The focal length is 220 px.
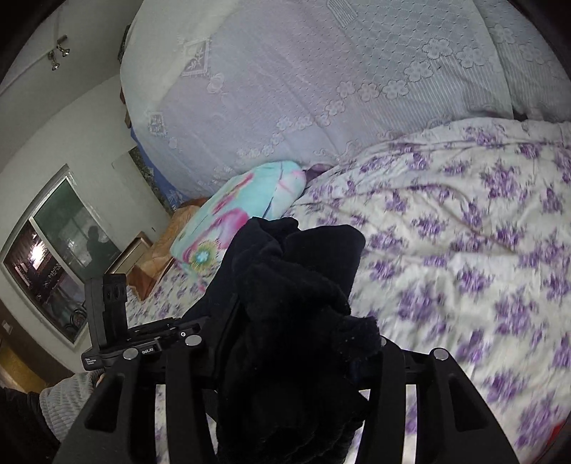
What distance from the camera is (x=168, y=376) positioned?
0.055 metres

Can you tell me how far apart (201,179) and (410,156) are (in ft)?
3.086

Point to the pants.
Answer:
[293,303]

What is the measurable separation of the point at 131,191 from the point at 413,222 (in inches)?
79.83

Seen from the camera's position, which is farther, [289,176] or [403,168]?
[289,176]

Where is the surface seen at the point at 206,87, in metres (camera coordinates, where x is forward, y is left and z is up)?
(0.530, 0.256, 0.480)

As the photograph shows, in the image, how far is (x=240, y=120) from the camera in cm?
59.8

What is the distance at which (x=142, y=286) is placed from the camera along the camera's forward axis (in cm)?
75.6

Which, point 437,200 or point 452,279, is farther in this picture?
point 437,200

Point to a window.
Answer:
(54, 257)

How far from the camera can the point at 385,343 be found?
0.242ft

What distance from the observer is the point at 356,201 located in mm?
444

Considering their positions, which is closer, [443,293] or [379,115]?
[443,293]

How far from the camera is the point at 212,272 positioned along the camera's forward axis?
1.586ft

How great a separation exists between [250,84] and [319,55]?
0.224 meters

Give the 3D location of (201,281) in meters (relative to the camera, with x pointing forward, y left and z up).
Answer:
(0.504, 0.213, -0.101)

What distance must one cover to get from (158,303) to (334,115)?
30.78 inches

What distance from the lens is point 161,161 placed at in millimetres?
1021

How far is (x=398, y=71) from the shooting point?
257mm
